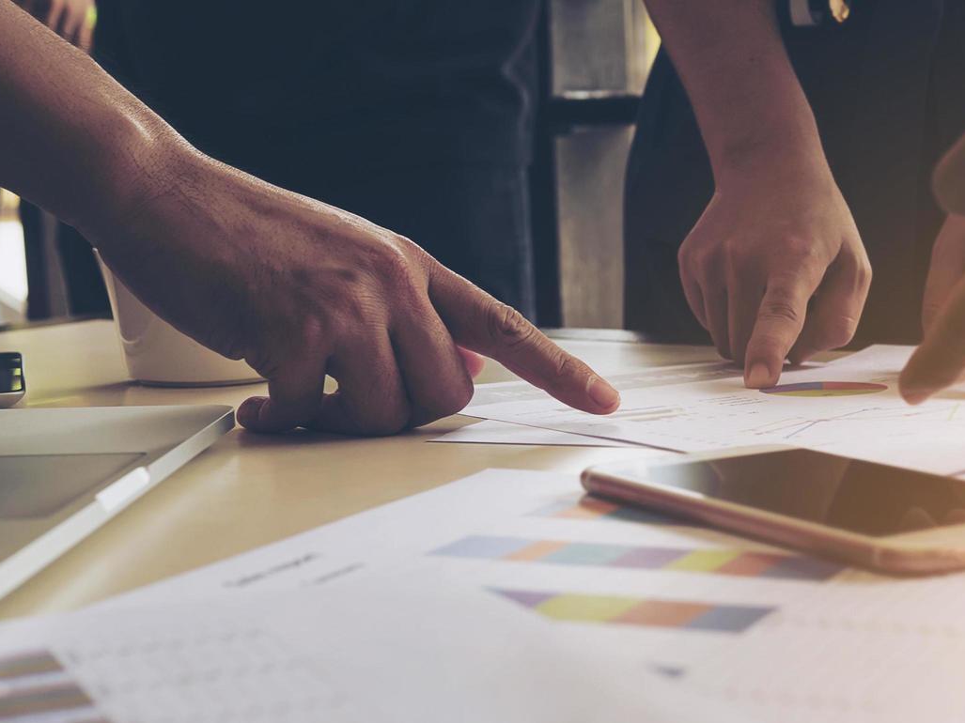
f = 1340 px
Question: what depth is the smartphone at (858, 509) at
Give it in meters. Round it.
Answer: 0.31

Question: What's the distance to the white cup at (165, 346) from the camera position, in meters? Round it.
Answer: 0.55

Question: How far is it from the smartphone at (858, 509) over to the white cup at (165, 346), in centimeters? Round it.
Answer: 35

